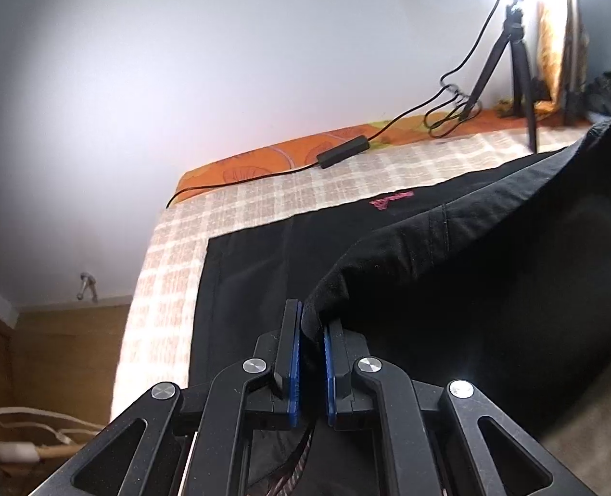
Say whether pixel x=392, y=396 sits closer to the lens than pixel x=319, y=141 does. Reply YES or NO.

YES

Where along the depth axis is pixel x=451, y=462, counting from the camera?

2.0 inches or so.

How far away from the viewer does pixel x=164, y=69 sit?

I'd say 12.8 inches.

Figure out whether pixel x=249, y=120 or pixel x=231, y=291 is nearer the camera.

The closer one is pixel x=231, y=291.

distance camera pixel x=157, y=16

Somewhere near 10.3 inches.

